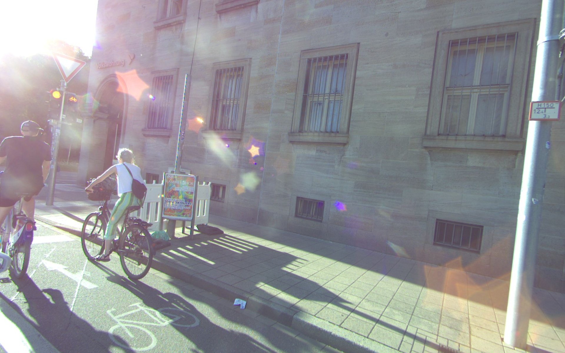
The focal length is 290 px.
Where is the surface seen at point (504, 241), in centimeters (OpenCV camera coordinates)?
(415, 103, 546)

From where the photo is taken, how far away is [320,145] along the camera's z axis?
24.6ft

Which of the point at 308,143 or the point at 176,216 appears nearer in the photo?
the point at 176,216

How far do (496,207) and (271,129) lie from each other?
220 inches

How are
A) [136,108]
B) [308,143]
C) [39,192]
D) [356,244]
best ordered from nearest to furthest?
[39,192]
[356,244]
[308,143]
[136,108]

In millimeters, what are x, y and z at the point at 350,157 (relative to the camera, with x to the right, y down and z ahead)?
(1617, -631, 7083)

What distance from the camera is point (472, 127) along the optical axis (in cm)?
605

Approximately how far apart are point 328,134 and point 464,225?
350 cm

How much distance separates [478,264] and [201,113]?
8675mm

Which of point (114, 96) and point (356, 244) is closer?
point (356, 244)

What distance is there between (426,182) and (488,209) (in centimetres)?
118

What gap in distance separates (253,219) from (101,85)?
10410 mm

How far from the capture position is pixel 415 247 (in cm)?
619

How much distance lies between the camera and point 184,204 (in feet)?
19.0

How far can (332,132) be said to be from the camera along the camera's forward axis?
7294 millimetres

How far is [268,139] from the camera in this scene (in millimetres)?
8347

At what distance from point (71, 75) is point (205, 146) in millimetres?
4150

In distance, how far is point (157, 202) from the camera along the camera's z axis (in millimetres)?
5724

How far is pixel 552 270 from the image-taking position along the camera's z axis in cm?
502

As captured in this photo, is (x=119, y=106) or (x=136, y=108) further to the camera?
(x=119, y=106)

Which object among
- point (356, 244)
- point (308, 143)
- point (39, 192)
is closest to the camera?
point (39, 192)

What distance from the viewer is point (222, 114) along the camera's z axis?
9.45 meters

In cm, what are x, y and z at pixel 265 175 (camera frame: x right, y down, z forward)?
(-51, -25, 833)
